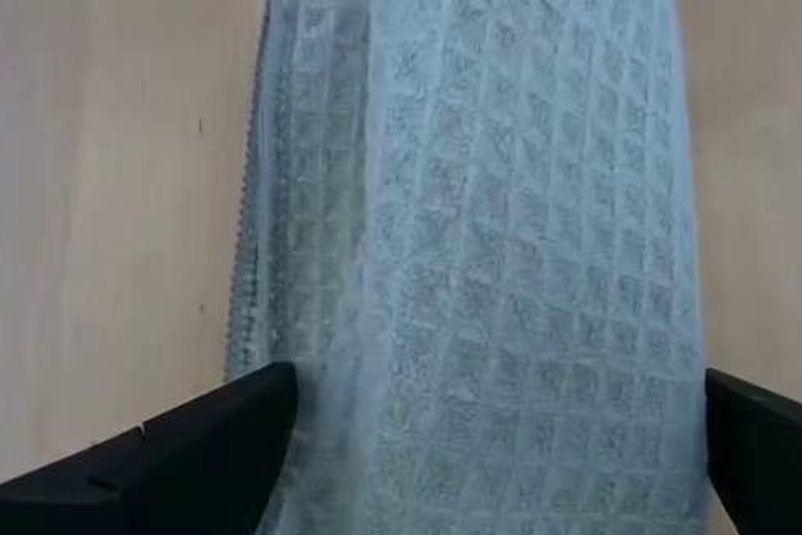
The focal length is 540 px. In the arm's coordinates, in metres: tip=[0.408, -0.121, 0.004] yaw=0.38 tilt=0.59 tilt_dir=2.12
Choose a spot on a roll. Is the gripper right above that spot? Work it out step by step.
Roll: pixel (476, 248)
Where the gripper would land: (494, 396)
Error right in the image ≈ -0.001 m
Error up in the image ≈ 0.021 m
Image right, in the arm's axes = (cos(yaw), sin(yaw)) = (cos(0.38), sin(0.38)) = (0.929, 0.371)
Image up, in the arm's axes = (-sin(yaw), cos(yaw)) = (-0.371, 0.929)
Move = error right · image right + error up · image up = -0.001 · (0.929, 0.371) + 0.021 · (-0.371, 0.929) = (-0.009, 0.019) m
Goal = tip + move = (0.408, -0.121) + (-0.009, 0.019) = (0.399, -0.102) m
Length of the move = √((-0.009)² + 0.019²) = 0.021 m
Lined up (within 0.02 m)? 0.021 ≥ 0.02, so no
